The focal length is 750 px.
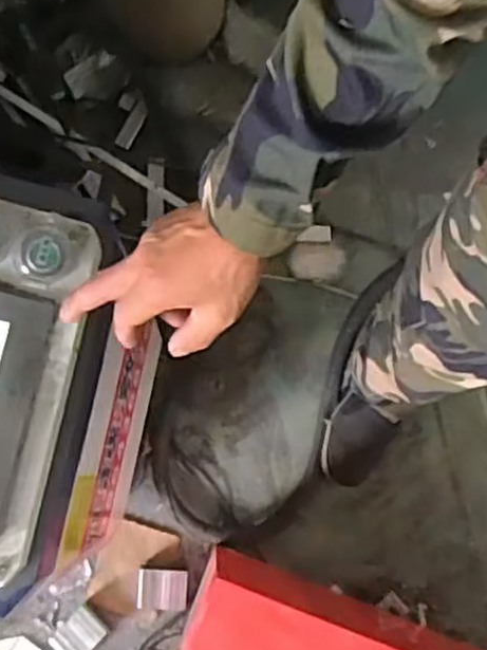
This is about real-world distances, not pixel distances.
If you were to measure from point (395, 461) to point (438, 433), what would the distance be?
0.09 metres

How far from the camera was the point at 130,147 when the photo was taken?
1325 millimetres

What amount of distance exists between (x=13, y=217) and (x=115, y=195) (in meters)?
0.63

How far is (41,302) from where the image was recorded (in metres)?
0.64

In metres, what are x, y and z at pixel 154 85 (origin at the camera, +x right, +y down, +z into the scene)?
(-0.169, -0.454, 1.386)

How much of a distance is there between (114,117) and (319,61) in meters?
1.00

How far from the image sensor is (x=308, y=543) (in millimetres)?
1244

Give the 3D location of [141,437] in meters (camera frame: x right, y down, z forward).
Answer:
(-0.177, 0.189, 1.267)

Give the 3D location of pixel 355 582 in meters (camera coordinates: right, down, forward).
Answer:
(0.180, 0.419, 1.241)

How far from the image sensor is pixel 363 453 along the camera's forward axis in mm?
1277

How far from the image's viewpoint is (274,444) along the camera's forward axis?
1.27 m

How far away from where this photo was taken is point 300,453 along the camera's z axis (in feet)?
4.15

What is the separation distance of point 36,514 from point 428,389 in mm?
432

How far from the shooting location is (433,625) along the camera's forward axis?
1.23 meters

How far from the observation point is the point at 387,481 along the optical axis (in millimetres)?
1280

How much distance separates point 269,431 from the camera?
1276 mm
